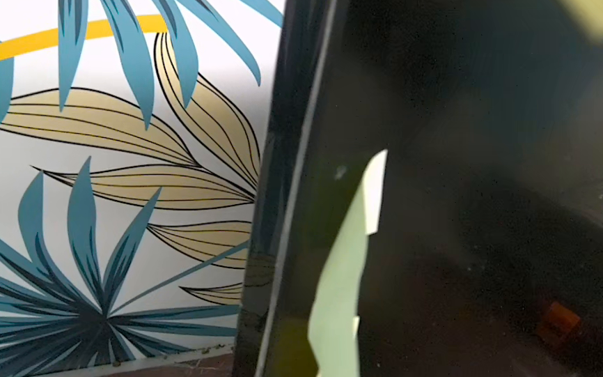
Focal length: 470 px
depth difference (point (238,47) farther than point (483,343)) (cm): 32.0
distance from point (253,17) to point (157,313) (cm): 34.9
est. distance point (560,127) to point (260,41) (cm): 41.0
point (157,313) depth (cm): 56.7
measured distance point (30,316) to point (238,47) (cm): 36.6
